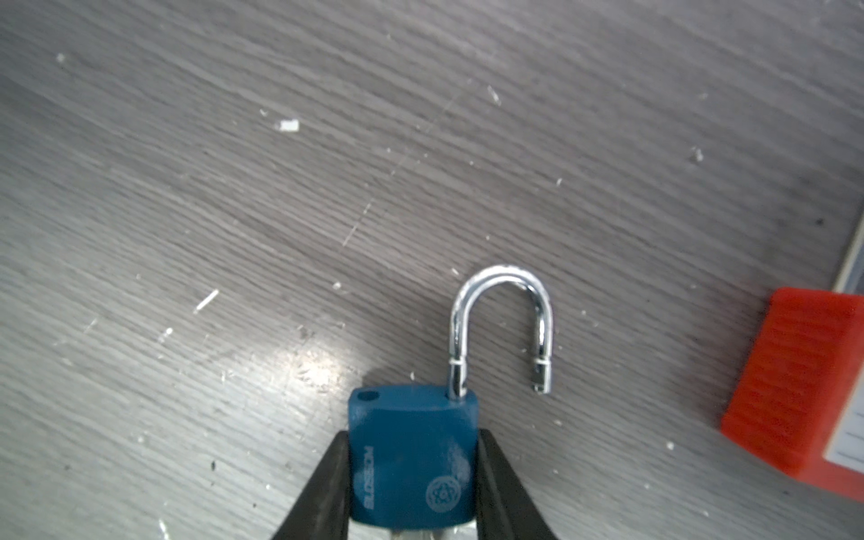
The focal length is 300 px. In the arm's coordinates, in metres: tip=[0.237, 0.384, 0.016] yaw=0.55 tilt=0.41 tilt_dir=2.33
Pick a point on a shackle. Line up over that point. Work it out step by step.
Shackle: at (499, 274)
Where the gripper would land: (409, 446)
Offset right in the picture ~ 0.027 m
Offset up in the picture ~ 0.050 m
Picture right, in the arm's axes = (cos(yaw), sin(yaw)) = (cos(0.55), sin(0.55)) = (0.853, 0.523)
Picture up, in the arm's axes = (-sin(yaw), cos(yaw)) = (-0.523, 0.853)
Move = offset right * picture right + offset up * picture up = 0.027 * (0.853, 0.523) + 0.050 * (-0.523, 0.853) = (-0.003, 0.057) m
Goal = tip + move = (0.237, 0.384) + (-0.003, 0.057) = (0.234, 0.441) m
Length of the move = sqrt((-0.003)**2 + 0.057**2) = 0.057 m
Already lined up (within 0.02 m)? 0.057 >= 0.02, so no
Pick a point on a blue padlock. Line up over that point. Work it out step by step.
Blue padlock: at (412, 424)
Where the gripper would land: (409, 446)
Offset right in the picture ~ 0.002 m
Offset up in the picture ~ 0.013 m
Picture right, in the arm's axes = (cos(yaw), sin(yaw)) = (cos(0.55), sin(0.55)) = (0.853, 0.523)
Picture up, in the arm's axes = (-sin(yaw), cos(yaw)) = (-0.523, 0.853)
Move = offset right * picture right + offset up * picture up = 0.002 * (0.853, 0.523) + 0.013 * (-0.523, 0.853) = (-0.005, 0.012) m
Goal = tip + move = (0.237, 0.384) + (-0.005, 0.012) = (0.232, 0.396) m
Length of the move = sqrt((-0.005)**2 + 0.012**2) = 0.013 m
Already lined up (within 0.02 m)? 0.013 < 0.02, so yes
